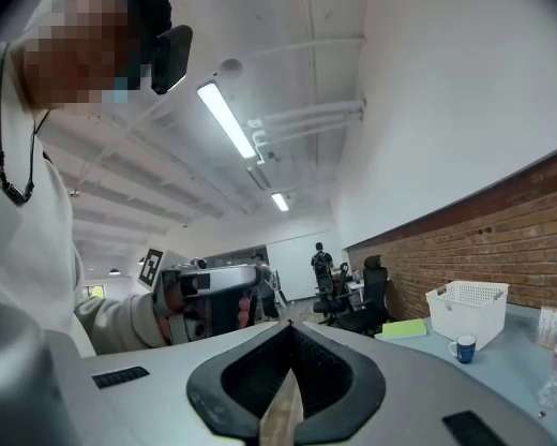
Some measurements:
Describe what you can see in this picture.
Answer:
I see a tabletop with a white perforated basket, a blue mug and a green pad on it, a person on the left wearing a device on their head, and black chairs near a brick wall under a white ceiling with strip lights.
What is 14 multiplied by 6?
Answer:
14 multiplied by 6 is 84.
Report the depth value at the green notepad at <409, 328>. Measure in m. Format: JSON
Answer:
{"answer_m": 0.60}
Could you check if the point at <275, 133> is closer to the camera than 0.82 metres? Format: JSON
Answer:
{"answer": false}
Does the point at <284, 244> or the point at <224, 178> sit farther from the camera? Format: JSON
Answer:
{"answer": "point at <284, 244>"}
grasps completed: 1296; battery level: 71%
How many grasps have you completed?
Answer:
I have completed 1296 grasps.
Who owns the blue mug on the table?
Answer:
I can't tell from the photo who owns the mug.
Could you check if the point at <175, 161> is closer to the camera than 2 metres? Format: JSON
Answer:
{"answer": false}
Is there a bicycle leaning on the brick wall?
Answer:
No, I don't see a bicycle leaning on the brick wall.
